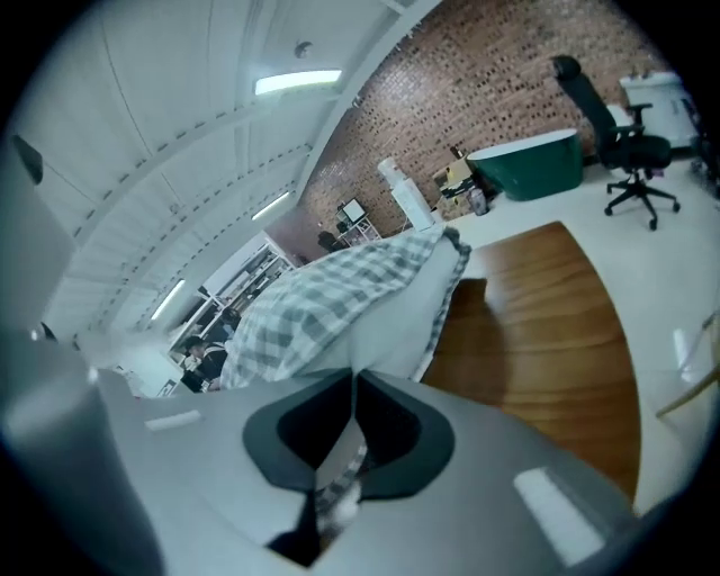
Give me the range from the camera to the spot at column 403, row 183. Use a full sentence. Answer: The spot at column 403, row 183 appears at a camera distance of 7.5 feet.
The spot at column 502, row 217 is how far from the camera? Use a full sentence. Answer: The spot at column 502, row 217 lies at roughly 4.6 feet from the camera.
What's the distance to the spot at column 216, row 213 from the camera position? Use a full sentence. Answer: Relative to the camera, the spot at column 216, row 213 sits at a depth of 8.6 feet.
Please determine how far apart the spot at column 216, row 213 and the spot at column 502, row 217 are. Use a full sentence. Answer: In the real scene, the spot at column 216, row 213 and the spot at column 502, row 217 are separated by 15.0 feet, point to point.
